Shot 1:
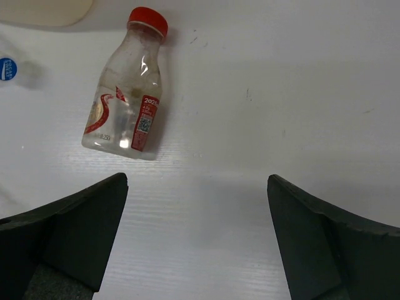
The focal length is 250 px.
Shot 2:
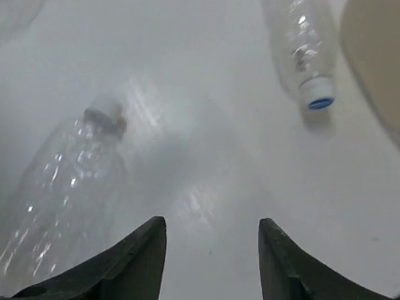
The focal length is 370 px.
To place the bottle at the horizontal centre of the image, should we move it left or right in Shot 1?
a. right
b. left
a

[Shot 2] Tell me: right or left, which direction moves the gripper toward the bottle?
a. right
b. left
a

